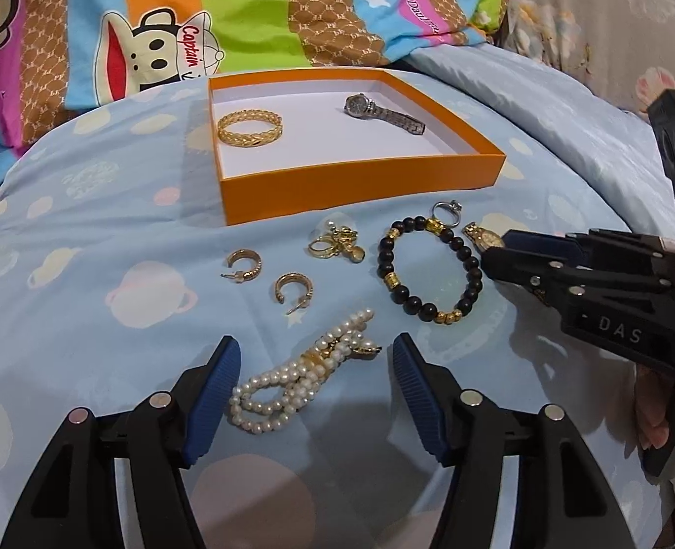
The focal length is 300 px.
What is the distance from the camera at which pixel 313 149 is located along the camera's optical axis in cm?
21.9

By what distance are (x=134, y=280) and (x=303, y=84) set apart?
27.3cm

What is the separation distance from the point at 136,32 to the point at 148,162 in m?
0.307

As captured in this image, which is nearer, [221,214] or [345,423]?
[345,423]

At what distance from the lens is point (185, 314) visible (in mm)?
127

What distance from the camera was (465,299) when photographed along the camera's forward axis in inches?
5.67

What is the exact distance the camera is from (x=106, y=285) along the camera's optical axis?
127mm

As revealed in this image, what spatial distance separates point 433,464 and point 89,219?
0.241 m

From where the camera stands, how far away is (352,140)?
9.27 inches

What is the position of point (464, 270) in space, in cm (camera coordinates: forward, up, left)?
(16.2, 0.2, -7.2)

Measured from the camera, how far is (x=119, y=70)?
0.287 metres

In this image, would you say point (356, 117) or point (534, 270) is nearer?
point (534, 270)

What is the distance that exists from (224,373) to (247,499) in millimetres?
50

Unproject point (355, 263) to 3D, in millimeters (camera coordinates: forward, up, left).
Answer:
(157, 6, -9)

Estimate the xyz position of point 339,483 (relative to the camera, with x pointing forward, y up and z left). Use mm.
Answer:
(94, -77, -2)

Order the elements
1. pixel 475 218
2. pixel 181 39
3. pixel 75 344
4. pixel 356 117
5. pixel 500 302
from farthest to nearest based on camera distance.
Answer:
pixel 181 39, pixel 356 117, pixel 475 218, pixel 500 302, pixel 75 344

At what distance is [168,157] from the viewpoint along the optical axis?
0.199 m

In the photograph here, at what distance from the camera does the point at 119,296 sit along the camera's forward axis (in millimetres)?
125

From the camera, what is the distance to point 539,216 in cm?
20.7

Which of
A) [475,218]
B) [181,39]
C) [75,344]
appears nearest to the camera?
[75,344]

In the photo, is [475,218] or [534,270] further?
[475,218]

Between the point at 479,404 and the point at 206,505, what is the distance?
0.327ft

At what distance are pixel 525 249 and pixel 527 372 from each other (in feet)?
0.255
